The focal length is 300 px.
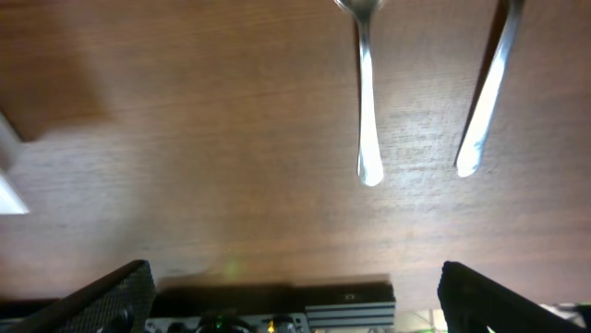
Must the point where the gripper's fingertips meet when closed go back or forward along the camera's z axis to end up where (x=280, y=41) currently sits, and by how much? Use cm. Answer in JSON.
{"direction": "forward", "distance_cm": 9.2}

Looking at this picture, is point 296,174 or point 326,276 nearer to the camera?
point 296,174

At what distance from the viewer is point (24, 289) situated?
0.374m

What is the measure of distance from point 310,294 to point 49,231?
290mm

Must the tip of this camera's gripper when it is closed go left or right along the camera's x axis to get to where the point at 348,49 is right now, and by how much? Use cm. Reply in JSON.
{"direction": "right", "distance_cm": 3.5}

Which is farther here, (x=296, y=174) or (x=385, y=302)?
(x=385, y=302)

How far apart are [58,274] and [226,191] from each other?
0.259 metres

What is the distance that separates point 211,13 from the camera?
17.9 cm

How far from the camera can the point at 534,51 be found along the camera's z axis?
7.27 inches

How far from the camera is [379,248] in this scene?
11.90 inches

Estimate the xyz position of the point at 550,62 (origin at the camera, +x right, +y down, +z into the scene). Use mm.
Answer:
(164, -65, 188)

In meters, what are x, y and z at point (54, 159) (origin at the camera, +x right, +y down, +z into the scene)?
(-0.201, -0.005, 0.249)

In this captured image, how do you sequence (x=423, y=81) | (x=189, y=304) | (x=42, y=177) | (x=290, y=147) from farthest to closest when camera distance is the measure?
(x=189, y=304)
(x=42, y=177)
(x=290, y=147)
(x=423, y=81)

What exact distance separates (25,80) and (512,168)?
37.0cm

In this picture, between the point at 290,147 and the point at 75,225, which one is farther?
the point at 75,225

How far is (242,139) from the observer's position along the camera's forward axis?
0.231 m

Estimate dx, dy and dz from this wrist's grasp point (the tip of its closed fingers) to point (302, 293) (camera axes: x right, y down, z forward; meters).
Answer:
(0.012, 0.118, 0.262)

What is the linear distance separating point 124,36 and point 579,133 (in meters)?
0.324

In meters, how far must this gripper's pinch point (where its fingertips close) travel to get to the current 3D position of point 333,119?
0.144

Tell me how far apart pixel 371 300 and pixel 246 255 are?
0.503 ft

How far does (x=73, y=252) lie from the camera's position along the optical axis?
1.069 feet

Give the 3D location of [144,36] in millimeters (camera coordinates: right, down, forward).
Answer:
(-94, -81, 188)

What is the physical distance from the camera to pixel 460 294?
0.271ft

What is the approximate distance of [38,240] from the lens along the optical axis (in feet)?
1.036

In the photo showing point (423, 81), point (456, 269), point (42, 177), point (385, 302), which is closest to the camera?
point (456, 269)

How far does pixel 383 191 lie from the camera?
25.7 centimetres

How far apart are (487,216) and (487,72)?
0.142 m
